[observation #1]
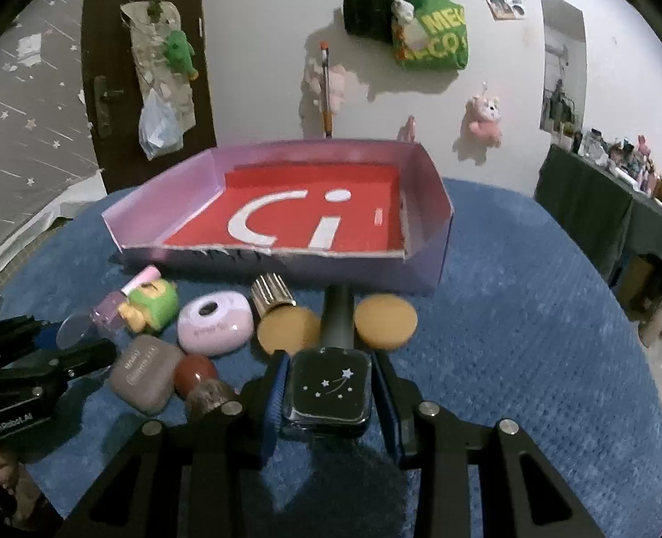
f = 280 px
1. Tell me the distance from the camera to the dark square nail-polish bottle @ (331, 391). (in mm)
94 millimetres
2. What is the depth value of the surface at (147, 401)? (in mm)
114 millimetres
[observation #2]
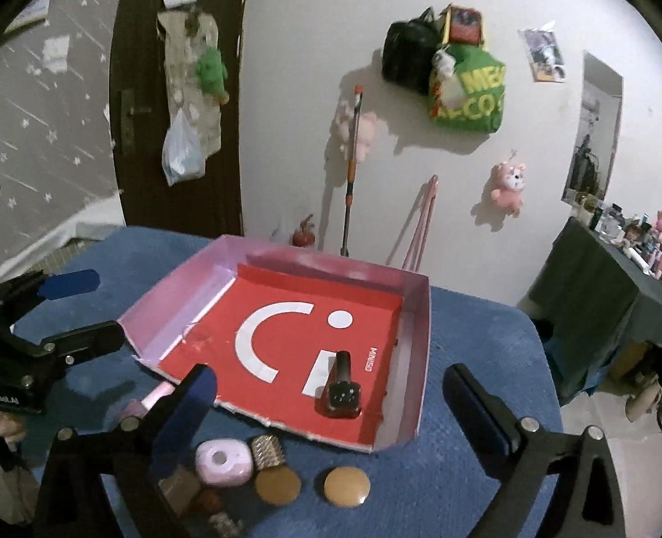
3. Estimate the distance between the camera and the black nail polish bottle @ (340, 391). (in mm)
248 millimetres
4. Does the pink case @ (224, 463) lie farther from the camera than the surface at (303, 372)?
no
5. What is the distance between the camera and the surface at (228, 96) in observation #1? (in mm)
1214 millimetres
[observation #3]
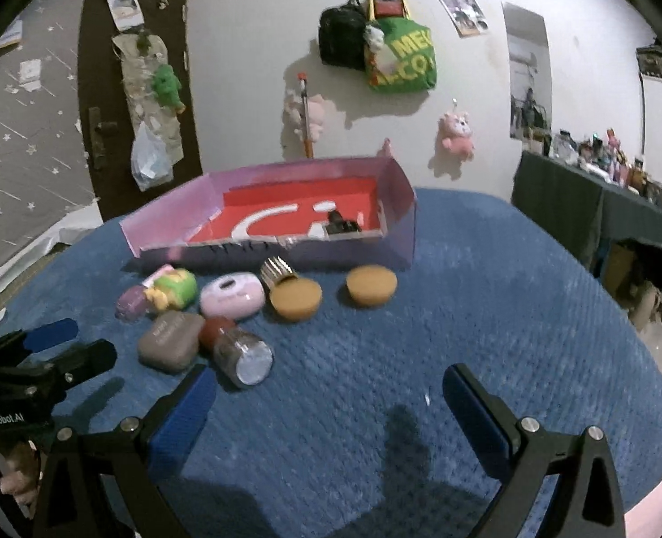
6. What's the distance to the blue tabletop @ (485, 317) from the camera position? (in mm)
177 millimetres
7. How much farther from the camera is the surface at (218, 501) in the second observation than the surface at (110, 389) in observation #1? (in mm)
24 millimetres
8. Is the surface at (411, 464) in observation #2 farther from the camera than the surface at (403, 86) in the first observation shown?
no
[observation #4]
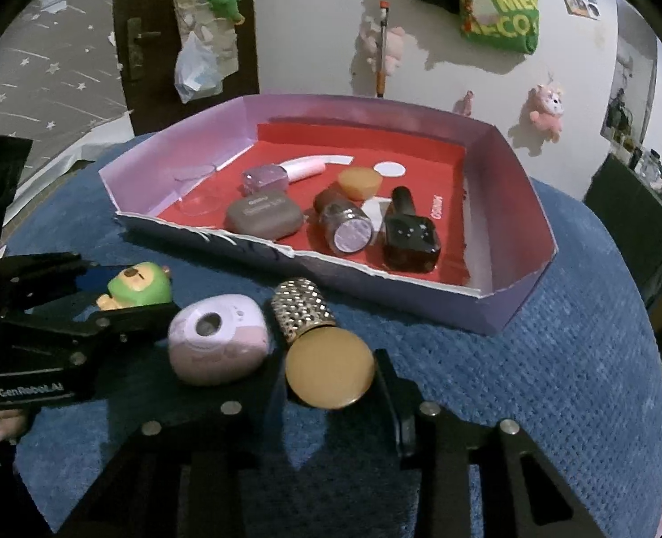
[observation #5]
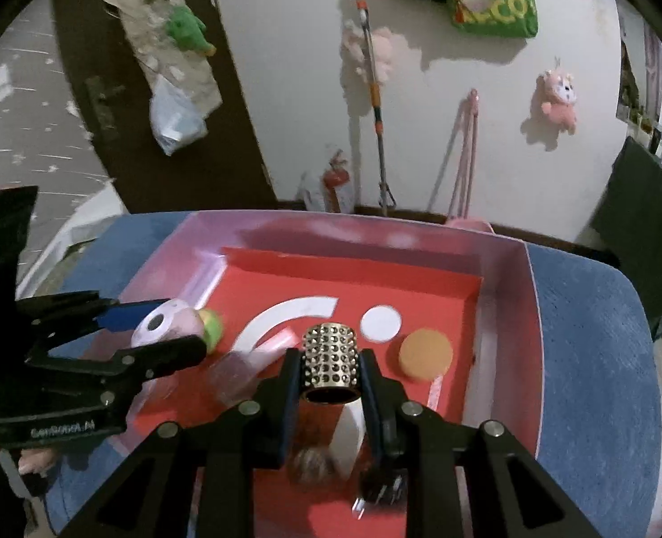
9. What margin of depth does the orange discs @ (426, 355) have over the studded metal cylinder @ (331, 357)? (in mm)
64 millimetres
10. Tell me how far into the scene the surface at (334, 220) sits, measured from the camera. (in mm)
219 millimetres
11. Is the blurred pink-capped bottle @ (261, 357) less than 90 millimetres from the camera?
no
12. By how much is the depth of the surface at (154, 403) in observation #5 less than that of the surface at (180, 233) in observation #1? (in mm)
102 millimetres
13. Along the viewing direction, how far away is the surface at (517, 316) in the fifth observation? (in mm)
151 millimetres
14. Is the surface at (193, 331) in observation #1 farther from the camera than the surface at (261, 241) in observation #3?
no
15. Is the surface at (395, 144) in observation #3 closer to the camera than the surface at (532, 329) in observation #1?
no
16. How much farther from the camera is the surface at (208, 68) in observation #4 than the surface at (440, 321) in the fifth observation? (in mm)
554 millimetres
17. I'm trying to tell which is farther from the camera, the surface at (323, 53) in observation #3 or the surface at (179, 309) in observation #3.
the surface at (323, 53) in observation #3
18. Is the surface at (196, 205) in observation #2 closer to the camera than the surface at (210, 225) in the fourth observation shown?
no
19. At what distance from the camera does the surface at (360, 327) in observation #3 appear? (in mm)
183 millimetres
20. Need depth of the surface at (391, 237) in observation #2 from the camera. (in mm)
1431 millimetres
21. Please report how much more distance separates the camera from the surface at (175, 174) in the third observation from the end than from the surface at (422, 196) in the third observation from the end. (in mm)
773 millimetres
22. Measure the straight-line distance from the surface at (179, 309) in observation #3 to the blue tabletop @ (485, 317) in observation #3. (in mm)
237 millimetres
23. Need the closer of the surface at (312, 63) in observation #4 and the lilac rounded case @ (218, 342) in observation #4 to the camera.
the lilac rounded case @ (218, 342) in observation #4
